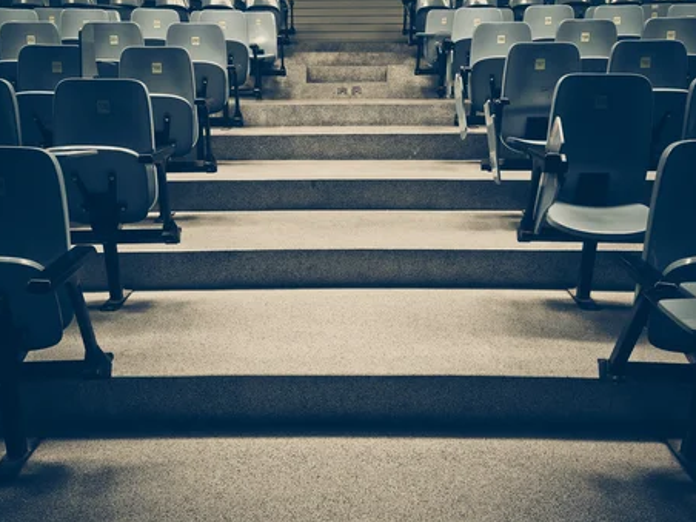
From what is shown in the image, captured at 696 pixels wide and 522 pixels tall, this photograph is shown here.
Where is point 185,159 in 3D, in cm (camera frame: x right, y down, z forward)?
(-76, -47, 309)

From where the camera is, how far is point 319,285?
97.5 inches

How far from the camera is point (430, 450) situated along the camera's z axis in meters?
1.73

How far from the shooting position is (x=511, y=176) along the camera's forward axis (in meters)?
3.09

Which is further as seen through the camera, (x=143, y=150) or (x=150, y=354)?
(x=143, y=150)

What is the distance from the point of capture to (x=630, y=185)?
229cm

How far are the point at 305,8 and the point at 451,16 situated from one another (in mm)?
4145

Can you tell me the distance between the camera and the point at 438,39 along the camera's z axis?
4.90 meters

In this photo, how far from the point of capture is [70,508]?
4.93 ft

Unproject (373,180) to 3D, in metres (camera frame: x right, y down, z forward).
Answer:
(0.11, -0.36, 2.99)

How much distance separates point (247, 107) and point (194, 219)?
55.4 inches

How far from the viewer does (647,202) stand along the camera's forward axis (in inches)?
107

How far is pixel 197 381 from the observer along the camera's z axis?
1808mm

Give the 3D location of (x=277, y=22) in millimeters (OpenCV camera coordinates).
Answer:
(-618, -2101, 5867)

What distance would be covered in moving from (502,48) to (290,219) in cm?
182

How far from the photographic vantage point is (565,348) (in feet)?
6.38

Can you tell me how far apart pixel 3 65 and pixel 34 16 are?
1581 mm

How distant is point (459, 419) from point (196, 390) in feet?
2.41

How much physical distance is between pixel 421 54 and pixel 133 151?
3547 mm

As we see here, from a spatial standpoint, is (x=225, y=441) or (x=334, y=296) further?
(x=334, y=296)

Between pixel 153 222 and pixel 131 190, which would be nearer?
pixel 131 190

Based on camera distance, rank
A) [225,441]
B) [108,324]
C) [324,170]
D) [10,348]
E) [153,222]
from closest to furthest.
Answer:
[10,348] < [225,441] < [108,324] < [153,222] < [324,170]

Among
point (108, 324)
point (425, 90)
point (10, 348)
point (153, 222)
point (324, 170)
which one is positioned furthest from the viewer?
point (425, 90)
